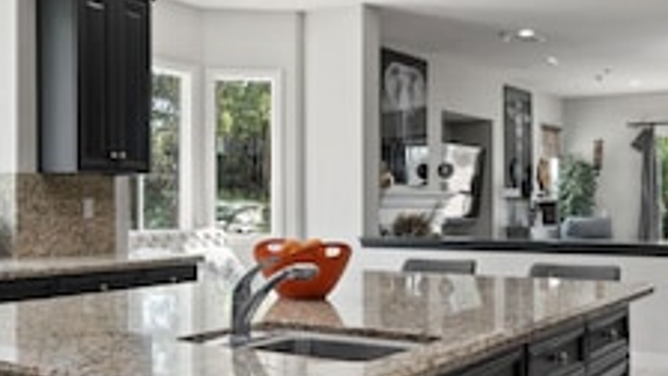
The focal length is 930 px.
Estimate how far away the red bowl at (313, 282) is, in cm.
271.6
